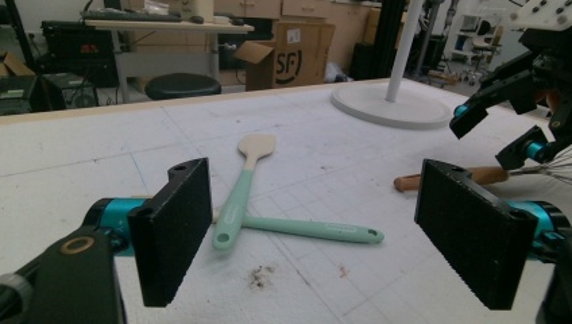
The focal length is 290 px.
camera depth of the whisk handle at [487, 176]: 29.5 cm
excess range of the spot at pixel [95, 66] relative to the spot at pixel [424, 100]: 179.3 cm
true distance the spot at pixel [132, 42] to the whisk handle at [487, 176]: 218.9 cm
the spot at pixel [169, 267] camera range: 7.3 cm
